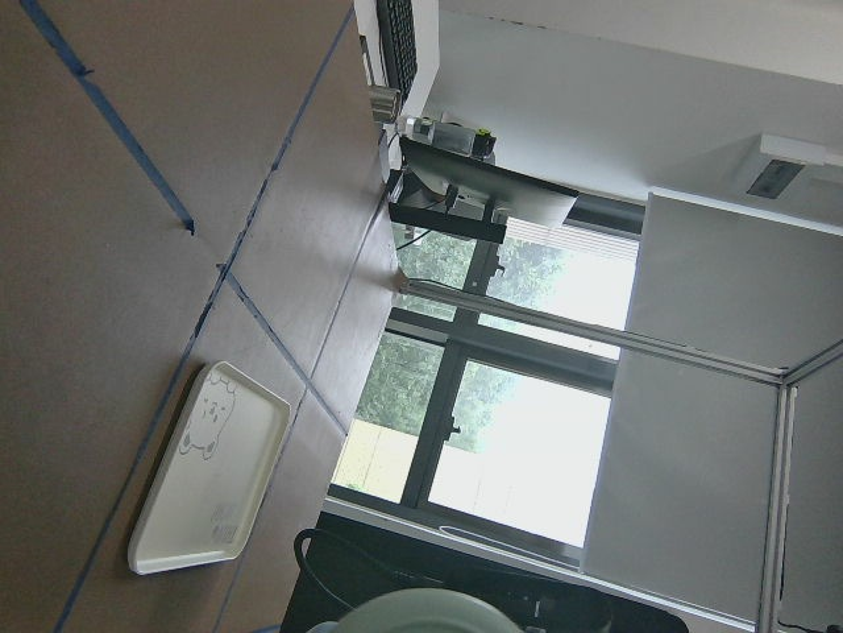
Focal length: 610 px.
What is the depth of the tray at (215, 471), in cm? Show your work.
Physical size ≈ 22.4 cm
Endpoints: (177, 567), (252, 381)
Size in the image = √((252 - 177)² + (567 - 381)²) = 201 px
Distance = focal length · physical size / size in the image = 610 · 22.4 / 201 = 68.0 cm
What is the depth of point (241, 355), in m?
0.723
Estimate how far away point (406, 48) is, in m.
1.344
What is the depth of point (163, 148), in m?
0.487
